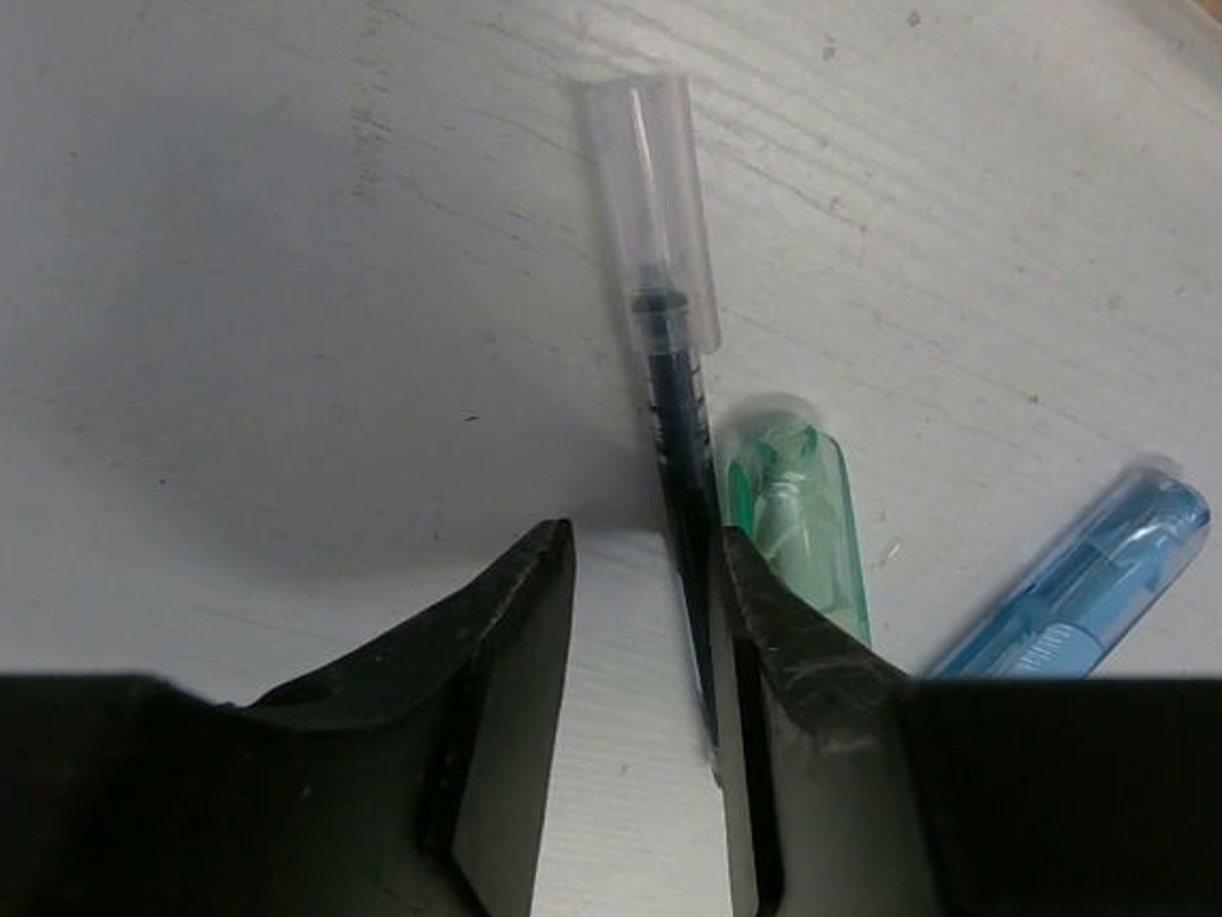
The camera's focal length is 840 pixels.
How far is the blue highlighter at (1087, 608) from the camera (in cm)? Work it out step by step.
Physical size ≈ 2.4 cm
Endpoints: (1036, 558), (1120, 641)
Size in the image = sqrt((1120 - 1036)^2 + (641 - 558)^2) = 118 px
Depth = focal length * physical size / size in the image = 840 * 2.4 / 118 = 17.1 cm
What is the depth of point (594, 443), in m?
0.14
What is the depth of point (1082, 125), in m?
0.14
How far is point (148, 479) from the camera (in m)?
0.13
